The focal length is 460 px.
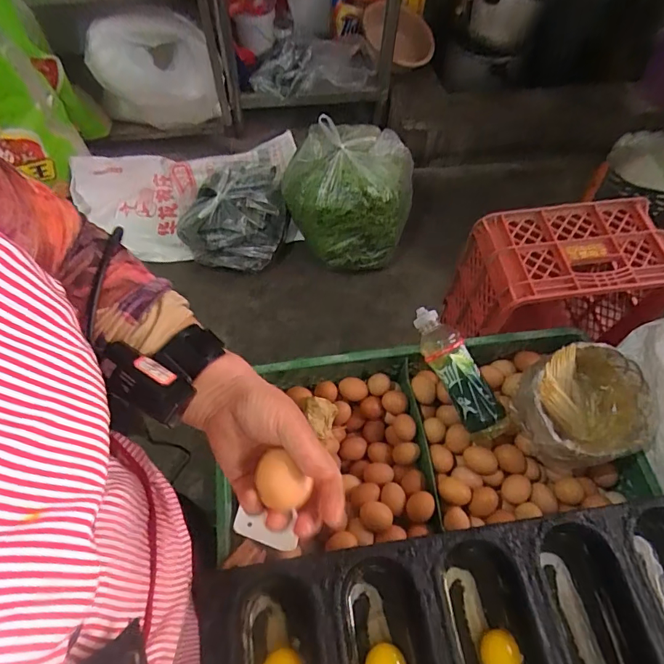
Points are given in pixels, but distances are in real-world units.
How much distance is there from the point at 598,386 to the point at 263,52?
152.6 centimetres

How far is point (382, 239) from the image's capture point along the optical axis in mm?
1411

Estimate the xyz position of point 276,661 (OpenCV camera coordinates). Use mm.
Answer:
(-49, 293, 407)

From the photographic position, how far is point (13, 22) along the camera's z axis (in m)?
1.148

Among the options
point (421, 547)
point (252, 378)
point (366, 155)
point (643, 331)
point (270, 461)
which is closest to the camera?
point (270, 461)

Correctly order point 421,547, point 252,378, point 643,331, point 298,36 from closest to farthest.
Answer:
point 252,378, point 421,547, point 643,331, point 298,36

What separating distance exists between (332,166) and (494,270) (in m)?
0.670

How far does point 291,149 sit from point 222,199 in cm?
40.1

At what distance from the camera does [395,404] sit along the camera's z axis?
0.804m

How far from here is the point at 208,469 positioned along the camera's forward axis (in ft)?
4.165

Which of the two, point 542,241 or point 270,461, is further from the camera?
point 542,241

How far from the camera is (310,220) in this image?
54.24 inches

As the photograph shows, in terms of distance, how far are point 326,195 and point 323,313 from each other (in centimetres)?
36.5

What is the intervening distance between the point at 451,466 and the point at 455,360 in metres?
0.184

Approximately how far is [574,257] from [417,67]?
4.107ft

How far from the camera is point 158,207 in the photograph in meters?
1.585

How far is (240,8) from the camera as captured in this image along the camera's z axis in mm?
1469

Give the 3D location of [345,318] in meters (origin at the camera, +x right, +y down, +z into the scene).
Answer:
(0.045, -0.043, 1.481)

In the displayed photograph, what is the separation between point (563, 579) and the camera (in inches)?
17.76

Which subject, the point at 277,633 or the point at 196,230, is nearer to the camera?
the point at 277,633

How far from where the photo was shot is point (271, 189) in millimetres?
1360

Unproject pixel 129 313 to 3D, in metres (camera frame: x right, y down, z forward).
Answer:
(-0.152, -0.014, 0.344)

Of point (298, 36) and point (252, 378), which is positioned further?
point (298, 36)
